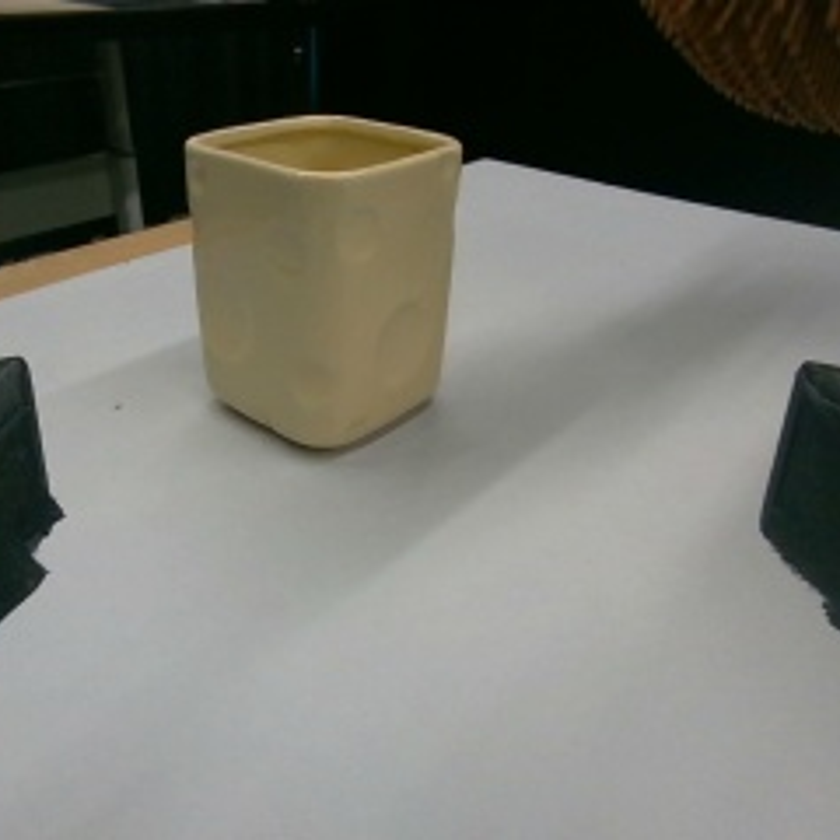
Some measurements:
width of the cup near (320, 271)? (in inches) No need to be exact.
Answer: 4 in
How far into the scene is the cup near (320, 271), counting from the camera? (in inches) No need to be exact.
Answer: 10 in
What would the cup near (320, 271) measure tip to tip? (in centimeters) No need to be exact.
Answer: 14 cm
